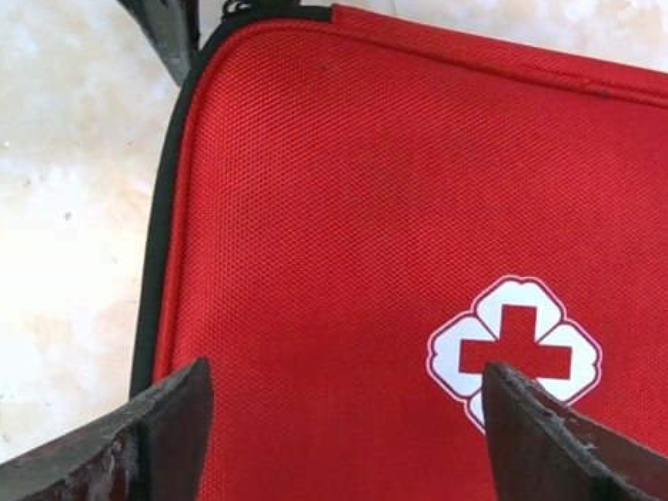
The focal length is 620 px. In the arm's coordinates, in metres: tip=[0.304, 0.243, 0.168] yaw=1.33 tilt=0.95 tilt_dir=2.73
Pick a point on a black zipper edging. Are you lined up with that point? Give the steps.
Black zipper edging: pixel (243, 14)
Going straight down, the gripper lands at: (306, 361)
Offset right in the image ≈ -0.024 m
Offset up in the image ≈ 0.121 m
Image right, in the arm's axes = (cos(yaw), sin(yaw)) = (cos(1.33), sin(1.33)) = (0.238, 0.971)
Image up, in the arm's axes = (-sin(yaw), cos(yaw)) = (-0.971, 0.238)
Move = offset right * image right + offset up * image up = -0.024 * (0.238, 0.971) + 0.121 * (-0.971, 0.238) = (-0.123, 0.005) m
Goal = tip + move = (0.304, 0.243) + (-0.123, 0.005) = (0.181, 0.248) m
Distance to move = sqrt((-0.123)^2 + 0.005^2) = 0.123 m
Lined up (within 0.02 m)? 0.123 >= 0.02, so no
